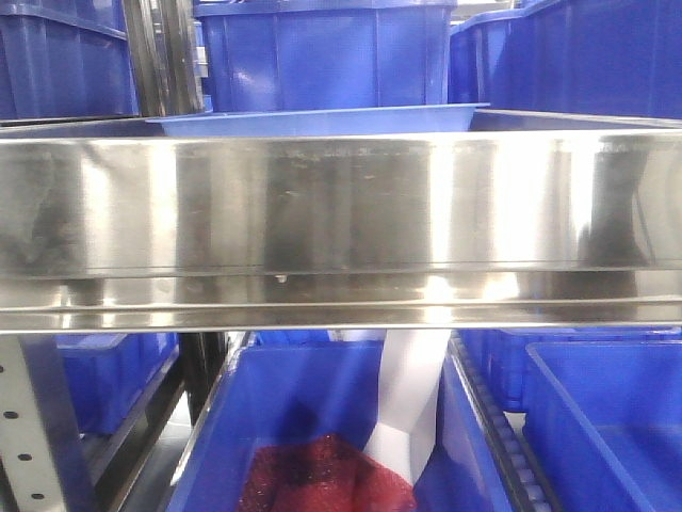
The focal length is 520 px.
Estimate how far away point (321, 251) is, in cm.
26.3
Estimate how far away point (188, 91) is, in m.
1.011
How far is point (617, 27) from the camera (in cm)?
56.0
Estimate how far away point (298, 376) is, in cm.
88.5
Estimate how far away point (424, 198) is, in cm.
25.6
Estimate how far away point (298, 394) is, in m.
0.893
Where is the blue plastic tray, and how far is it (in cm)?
(411, 120), 49.0 cm
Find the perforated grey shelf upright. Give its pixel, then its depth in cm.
(34, 380), 45.4 cm
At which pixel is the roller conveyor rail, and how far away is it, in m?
(492, 421), 0.983 m
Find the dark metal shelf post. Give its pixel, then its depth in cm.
(161, 33), 95.8 cm
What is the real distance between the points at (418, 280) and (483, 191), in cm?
6.8
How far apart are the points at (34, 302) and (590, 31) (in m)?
0.644
